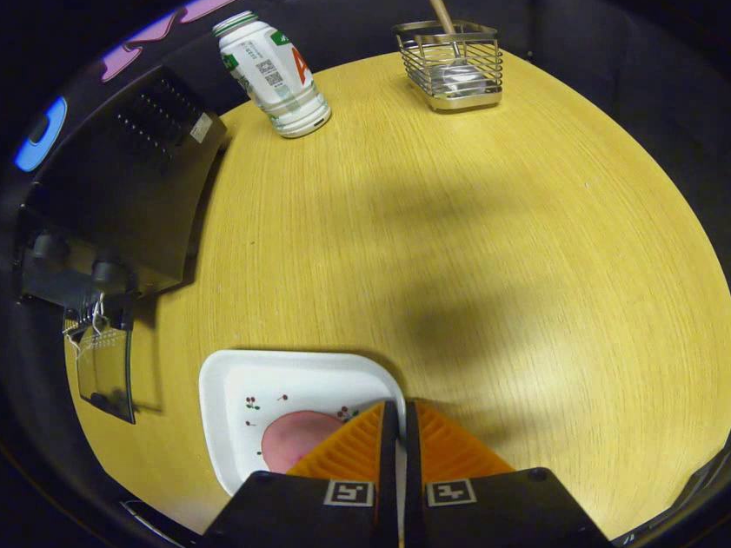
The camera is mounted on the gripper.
Which object, the spot at (x=289, y=246) or the spot at (x=505, y=400), has more distance to the camera?
(A) the spot at (x=289, y=246) (B) the spot at (x=505, y=400)
Answer: A
Relative to the camera, is the spot at (x=263, y=404) farther off than the spot at (x=184, y=236)?
(A) Yes (B) No
Answer: B
I need to know if the spot at (x=354, y=157) is closer than 100 millimeters to the camera.
(A) No (B) Yes
Answer: A
i need the depth for the spot at (x=429, y=116)
(A) 105 millimeters (B) 222 millimeters
Answer: B
Judging from the image, how far is the spot at (x=289, y=246) from the spot at (x=263, y=404)?
(A) 134 millimeters (B) 90 millimeters
Answer: A
What's the distance from my viewpoint to the spot at (x=496, y=135)?
(A) 745 millimeters (B) 194 millimeters (C) 380 millimeters
Answer: B
dist the spot at (x=505, y=400) to the spot at (x=429, y=116)?
(A) 124 millimeters (B) 269 millimeters (C) 1250 millimeters (D) 579 millimeters
Answer: B
Distance between the spot at (x=184, y=236) and the spot at (x=354, y=157) please
(A) 118 millimeters (B) 175 millimeters
Answer: B
